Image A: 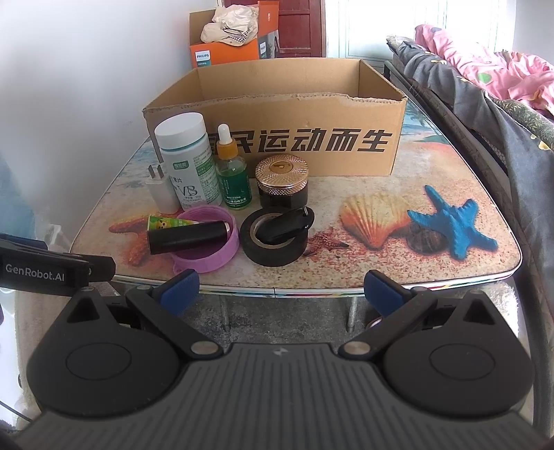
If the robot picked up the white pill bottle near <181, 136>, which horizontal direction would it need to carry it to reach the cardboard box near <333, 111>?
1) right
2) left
1

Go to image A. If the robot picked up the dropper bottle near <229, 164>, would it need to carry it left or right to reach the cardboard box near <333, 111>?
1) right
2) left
1

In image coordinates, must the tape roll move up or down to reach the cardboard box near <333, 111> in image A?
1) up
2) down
1

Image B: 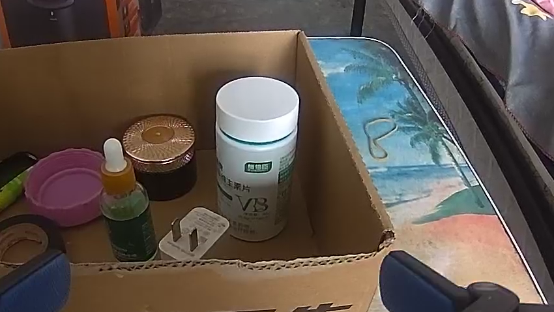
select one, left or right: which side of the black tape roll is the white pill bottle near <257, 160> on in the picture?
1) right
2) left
1

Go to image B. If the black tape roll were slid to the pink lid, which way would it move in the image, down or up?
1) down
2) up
2

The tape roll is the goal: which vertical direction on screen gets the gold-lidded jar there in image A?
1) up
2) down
2

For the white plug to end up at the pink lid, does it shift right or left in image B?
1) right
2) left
2

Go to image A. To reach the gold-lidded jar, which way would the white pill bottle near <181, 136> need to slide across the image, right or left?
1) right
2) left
1

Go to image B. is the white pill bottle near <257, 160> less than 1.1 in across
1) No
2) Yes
1

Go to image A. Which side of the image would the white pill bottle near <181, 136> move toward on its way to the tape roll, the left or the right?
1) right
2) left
1

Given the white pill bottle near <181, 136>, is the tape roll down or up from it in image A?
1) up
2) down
2

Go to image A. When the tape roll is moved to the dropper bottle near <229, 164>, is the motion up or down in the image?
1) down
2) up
2

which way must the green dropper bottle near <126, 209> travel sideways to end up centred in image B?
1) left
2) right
2

